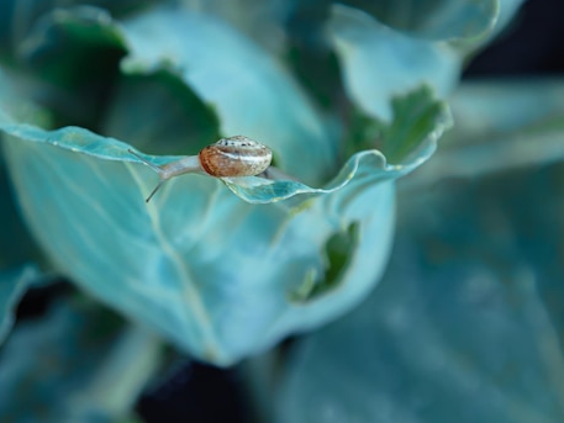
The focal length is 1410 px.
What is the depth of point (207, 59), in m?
0.264
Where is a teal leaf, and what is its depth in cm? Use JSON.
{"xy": [200, 227], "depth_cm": 23.8}
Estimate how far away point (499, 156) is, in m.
0.318
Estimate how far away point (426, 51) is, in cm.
26.5
